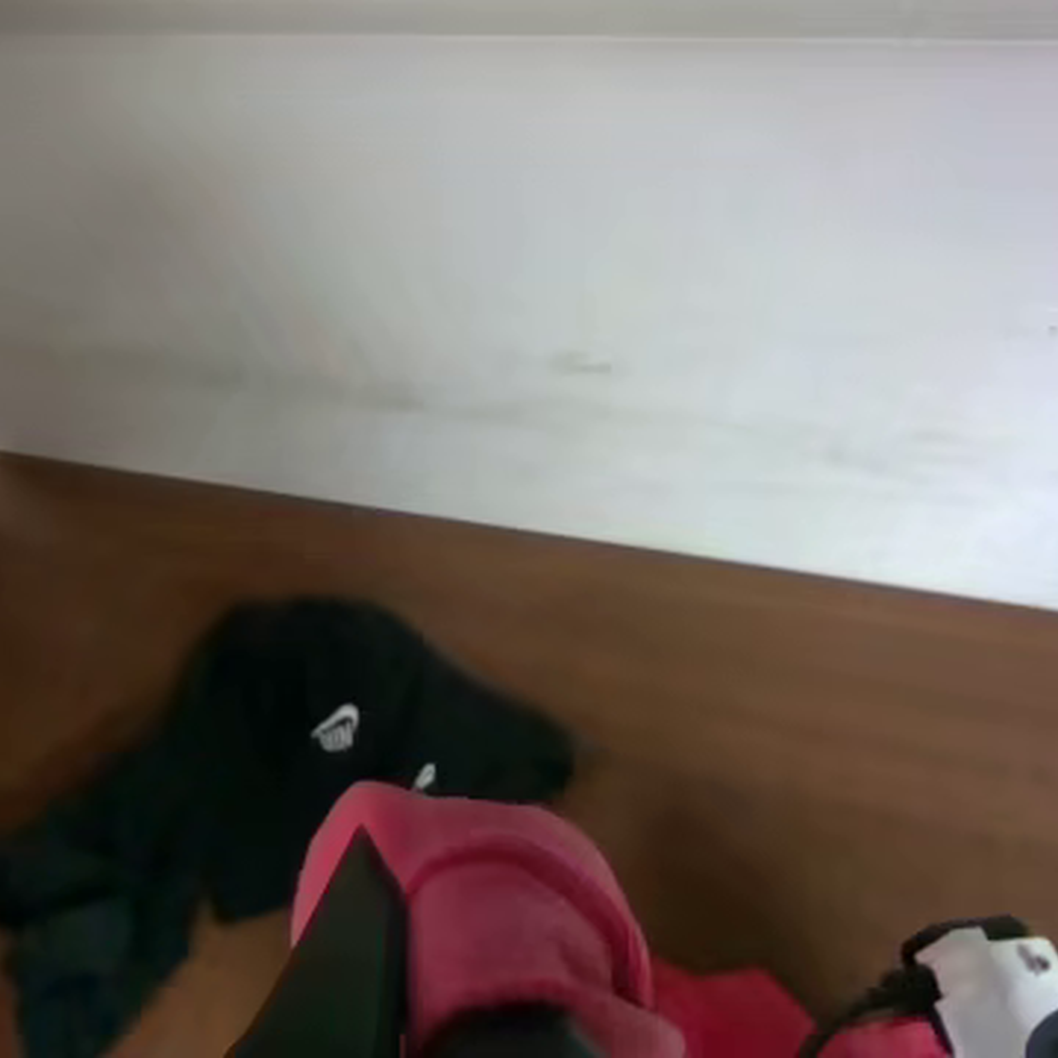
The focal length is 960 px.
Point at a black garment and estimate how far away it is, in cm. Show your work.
Pixel: (321, 703)
Opposite edges: (2, 926), (453, 667)
Span in the image = sqrt((453 - 2)^2 + (926 - 667)^2) = 520 px
True span ≈ 29.7 cm
Distance = focal length * true span / span in the image = 960 * 29.7 / 520 = 54.8 cm
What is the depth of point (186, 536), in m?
0.719
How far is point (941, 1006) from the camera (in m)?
0.330
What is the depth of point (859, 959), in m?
0.497
